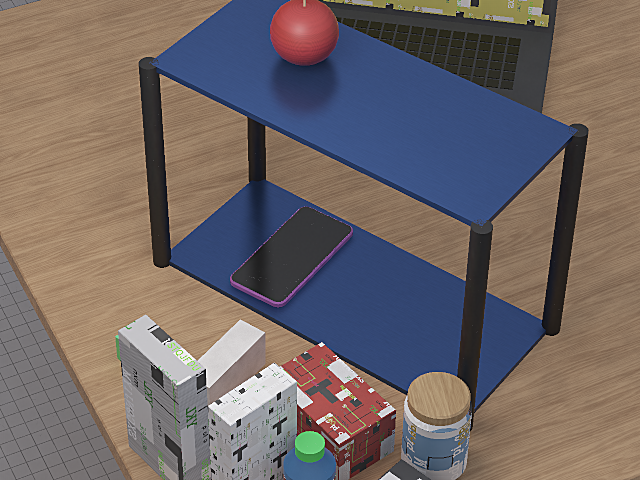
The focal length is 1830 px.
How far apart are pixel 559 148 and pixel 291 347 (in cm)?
40.6

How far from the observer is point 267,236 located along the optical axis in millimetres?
2201

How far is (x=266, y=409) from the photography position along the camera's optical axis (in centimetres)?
180.1

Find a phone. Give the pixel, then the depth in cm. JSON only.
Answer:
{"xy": [291, 256], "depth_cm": 216.4}

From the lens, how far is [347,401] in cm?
192.9

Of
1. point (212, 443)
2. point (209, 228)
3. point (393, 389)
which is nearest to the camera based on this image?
point (212, 443)

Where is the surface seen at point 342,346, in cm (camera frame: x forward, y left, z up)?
(207.0, -2.5, -12.1)

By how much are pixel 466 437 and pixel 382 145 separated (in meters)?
0.316

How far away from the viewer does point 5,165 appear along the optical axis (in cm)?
230.1

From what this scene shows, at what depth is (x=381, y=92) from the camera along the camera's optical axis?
1940 mm

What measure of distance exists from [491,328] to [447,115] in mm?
300

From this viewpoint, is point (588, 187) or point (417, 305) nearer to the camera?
point (417, 305)

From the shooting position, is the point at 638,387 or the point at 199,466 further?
the point at 638,387

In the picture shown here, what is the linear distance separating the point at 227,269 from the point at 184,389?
0.373 meters

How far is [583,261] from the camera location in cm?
218.5

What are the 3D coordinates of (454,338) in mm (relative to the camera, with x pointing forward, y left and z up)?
(2081, -153, -112)

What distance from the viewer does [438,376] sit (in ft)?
6.232

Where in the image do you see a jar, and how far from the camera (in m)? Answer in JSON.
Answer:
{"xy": [437, 425], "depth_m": 1.867}

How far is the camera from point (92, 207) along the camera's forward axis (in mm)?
2246
